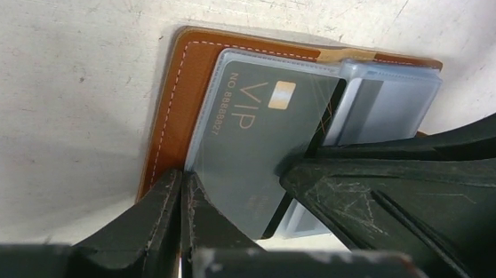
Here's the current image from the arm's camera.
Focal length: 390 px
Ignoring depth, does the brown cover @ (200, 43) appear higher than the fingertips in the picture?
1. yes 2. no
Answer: 1
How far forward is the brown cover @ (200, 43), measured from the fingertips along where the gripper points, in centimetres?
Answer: 2.1 centimetres.
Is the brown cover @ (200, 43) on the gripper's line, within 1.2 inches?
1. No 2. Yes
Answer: 1
